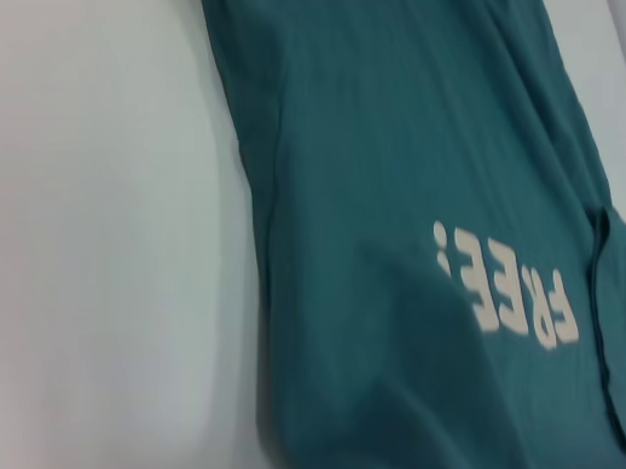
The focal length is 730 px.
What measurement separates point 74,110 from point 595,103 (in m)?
0.641

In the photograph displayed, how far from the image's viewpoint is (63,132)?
214mm

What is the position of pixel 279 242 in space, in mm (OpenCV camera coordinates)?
(-12, 3, 268)

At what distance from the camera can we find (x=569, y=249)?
0.496 metres

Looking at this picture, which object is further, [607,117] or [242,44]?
[607,117]

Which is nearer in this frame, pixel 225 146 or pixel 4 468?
pixel 4 468

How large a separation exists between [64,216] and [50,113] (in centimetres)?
3.2

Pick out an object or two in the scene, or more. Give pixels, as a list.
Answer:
- shirt (432,225)

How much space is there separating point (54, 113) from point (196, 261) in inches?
2.45

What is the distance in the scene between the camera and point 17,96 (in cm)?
20.5

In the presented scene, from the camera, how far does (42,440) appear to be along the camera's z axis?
17.8cm

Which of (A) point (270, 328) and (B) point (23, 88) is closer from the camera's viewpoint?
(B) point (23, 88)

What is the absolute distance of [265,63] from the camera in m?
0.288

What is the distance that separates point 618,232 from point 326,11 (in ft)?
1.053

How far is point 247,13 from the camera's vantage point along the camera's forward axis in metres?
0.289

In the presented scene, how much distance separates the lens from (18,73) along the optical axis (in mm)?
208

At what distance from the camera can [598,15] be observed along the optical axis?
905 millimetres

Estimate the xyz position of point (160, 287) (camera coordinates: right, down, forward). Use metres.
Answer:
(-0.046, 0.016, 0.223)
